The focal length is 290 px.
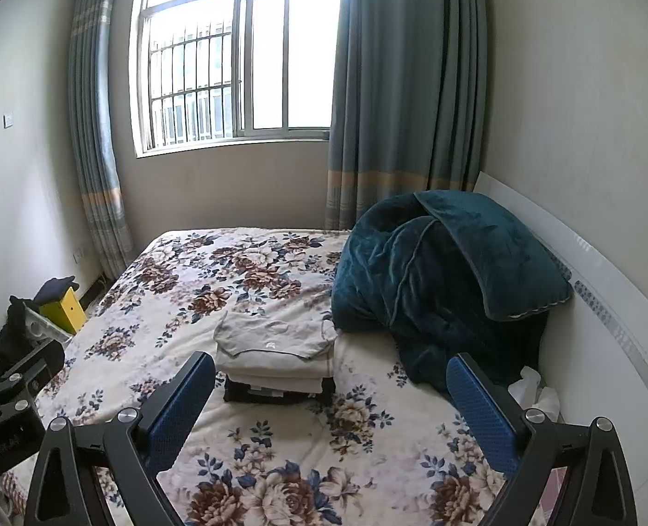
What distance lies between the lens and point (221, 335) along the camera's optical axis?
2.494 feet

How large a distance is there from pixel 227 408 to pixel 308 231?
1.13m

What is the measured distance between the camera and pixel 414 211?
43.83 inches

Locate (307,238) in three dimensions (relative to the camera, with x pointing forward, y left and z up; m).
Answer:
(1.591, 0.094, 0.136)

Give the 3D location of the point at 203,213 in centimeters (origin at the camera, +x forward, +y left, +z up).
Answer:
(188.0, 84.4, 35.2)

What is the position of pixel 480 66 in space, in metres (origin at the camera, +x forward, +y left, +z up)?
(1.191, -0.892, 1.155)

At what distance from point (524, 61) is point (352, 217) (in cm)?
138.0

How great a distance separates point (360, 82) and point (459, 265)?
112.6 cm

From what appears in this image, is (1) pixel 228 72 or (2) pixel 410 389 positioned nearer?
(2) pixel 410 389

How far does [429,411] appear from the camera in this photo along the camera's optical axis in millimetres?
744

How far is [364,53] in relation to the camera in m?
1.24

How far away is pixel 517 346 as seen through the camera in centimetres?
85.3

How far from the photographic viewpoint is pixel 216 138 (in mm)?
1819

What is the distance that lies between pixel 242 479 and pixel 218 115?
206.7 cm

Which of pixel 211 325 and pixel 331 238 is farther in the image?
pixel 331 238

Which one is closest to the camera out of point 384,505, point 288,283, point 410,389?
point 384,505

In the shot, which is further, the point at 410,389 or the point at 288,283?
the point at 288,283

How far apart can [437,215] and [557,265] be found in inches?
20.59

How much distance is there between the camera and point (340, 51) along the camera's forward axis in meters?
1.26

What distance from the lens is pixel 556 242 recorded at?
0.85 m

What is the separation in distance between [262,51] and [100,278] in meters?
2.12

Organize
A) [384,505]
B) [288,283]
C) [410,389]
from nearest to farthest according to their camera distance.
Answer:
[384,505]
[410,389]
[288,283]

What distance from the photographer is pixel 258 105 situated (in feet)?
5.44
